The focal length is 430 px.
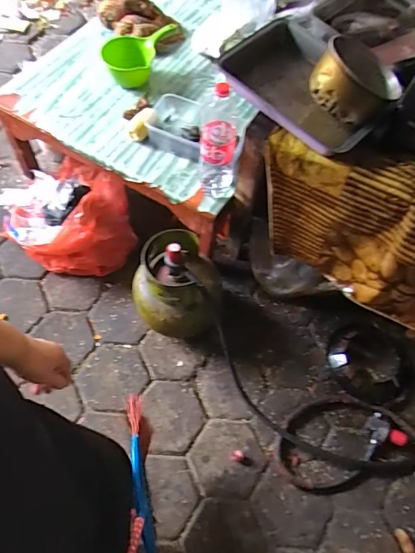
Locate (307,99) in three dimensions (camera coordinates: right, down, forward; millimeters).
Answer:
(225, -398, 964)

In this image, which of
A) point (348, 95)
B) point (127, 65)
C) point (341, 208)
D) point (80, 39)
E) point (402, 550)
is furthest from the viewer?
point (80, 39)

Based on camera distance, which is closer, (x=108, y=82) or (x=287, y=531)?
(x=287, y=531)

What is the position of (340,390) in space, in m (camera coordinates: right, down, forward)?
(0.381, 0.326, 1.231)

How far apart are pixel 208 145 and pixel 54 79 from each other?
26.78 inches

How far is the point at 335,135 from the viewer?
920 millimetres

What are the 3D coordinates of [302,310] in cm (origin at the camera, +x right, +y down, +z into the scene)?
(30.0, 10.7, 136.1)

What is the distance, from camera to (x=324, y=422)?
47.32 inches

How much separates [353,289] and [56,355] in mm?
786

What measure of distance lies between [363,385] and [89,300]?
865mm

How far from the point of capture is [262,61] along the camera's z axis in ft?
3.69

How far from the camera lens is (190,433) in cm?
118.3

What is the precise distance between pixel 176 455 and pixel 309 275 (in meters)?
0.63

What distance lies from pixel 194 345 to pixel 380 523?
667mm

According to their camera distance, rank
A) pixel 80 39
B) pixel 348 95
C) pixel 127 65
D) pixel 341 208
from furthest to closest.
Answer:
pixel 80 39, pixel 127 65, pixel 341 208, pixel 348 95

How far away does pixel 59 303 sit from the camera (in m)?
1.36

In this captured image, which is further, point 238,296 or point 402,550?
point 238,296

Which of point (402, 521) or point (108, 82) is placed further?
point (108, 82)

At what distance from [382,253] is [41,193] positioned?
3.505 feet

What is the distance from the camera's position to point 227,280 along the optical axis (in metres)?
1.39

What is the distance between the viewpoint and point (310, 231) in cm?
107.5

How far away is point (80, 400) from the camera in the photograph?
1.21 m

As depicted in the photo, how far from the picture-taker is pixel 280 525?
1079 mm
